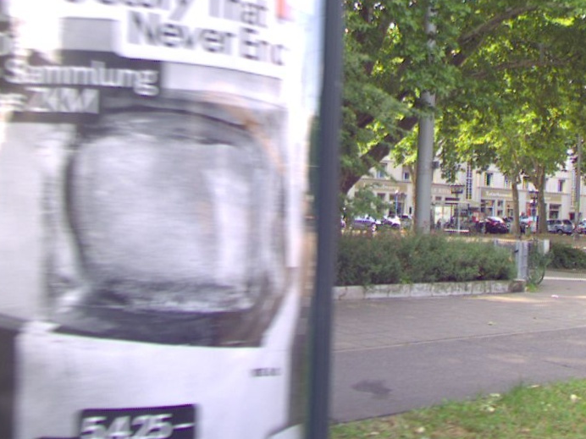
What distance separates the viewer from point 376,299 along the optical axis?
12059mm

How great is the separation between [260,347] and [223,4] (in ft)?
18.2

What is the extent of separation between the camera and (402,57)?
1976 cm

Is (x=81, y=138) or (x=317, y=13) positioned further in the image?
(x=317, y=13)

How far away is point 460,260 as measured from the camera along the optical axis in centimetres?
1370

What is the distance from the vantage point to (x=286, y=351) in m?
7.57

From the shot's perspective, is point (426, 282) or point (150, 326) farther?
point (426, 282)

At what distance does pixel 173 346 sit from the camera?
749 centimetres

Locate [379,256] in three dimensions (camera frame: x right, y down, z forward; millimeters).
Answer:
(1294, 538, 12581)

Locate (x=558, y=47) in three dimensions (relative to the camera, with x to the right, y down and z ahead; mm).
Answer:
(9232, -5747, 29198)

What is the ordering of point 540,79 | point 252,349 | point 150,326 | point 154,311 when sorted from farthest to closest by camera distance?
point 540,79, point 154,311, point 150,326, point 252,349

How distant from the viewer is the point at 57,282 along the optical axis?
2239mm

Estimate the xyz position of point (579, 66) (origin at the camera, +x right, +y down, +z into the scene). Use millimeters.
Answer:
(10783, -5553, 31633)

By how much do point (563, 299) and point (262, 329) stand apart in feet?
21.4

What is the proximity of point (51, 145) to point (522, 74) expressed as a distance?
112 ft

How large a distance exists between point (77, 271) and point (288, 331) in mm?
6501

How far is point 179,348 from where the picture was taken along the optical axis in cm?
740

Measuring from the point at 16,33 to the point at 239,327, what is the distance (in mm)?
6609

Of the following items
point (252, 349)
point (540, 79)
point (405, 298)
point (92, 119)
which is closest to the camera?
point (92, 119)

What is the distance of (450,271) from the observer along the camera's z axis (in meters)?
13.6

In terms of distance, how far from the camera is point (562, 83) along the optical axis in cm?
3094

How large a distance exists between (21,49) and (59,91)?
188 millimetres
